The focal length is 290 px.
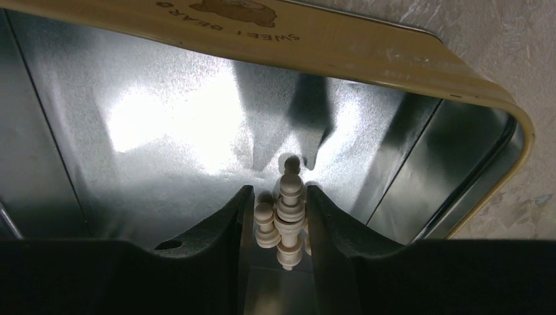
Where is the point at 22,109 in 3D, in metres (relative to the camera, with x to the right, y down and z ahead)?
(-0.115, -0.023, 0.124)

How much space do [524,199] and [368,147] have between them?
11.6cm

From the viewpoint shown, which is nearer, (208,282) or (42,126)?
(208,282)

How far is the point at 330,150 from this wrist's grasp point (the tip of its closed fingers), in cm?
3.4

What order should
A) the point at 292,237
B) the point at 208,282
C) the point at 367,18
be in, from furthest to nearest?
the point at 292,237 > the point at 367,18 > the point at 208,282

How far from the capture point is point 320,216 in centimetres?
9.9

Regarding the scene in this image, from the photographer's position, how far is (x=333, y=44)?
0.261ft

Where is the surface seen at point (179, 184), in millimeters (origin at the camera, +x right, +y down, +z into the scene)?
(-61, 13, 167)

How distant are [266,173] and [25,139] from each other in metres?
0.11

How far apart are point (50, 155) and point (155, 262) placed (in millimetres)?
148

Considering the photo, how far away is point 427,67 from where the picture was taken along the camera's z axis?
8.0cm

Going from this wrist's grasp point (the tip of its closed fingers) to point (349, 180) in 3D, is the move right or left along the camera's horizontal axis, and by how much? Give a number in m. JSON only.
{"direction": "right", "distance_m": 0.040}

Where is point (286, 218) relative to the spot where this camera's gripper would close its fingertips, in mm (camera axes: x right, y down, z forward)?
(3, 17, 11)

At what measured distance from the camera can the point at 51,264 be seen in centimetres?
3.2

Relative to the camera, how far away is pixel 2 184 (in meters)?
0.12

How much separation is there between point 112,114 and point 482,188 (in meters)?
0.16

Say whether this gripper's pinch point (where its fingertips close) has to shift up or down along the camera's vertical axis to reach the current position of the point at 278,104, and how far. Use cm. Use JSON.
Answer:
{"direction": "up", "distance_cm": 4.2}

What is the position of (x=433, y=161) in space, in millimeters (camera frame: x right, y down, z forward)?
(67, 0, 126)

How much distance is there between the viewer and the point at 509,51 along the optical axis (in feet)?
0.39

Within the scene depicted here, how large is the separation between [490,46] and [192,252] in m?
0.14

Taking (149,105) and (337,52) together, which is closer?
(337,52)

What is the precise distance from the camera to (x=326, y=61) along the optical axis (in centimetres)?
6.8

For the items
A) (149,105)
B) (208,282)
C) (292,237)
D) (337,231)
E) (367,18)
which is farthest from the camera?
(292,237)

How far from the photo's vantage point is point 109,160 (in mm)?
156

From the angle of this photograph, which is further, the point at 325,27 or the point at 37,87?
the point at 37,87

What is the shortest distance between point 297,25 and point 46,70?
0.11 m

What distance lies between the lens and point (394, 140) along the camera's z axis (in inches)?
5.68
